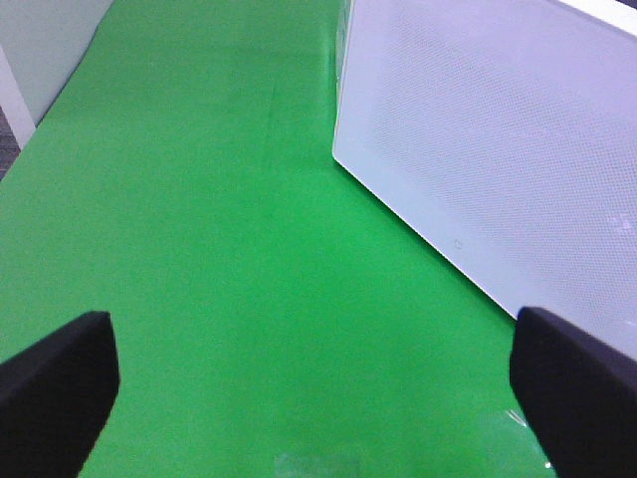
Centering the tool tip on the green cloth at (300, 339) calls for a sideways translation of one centimetre left.
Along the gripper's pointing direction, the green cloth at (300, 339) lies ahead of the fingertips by twenty-four centimetres.
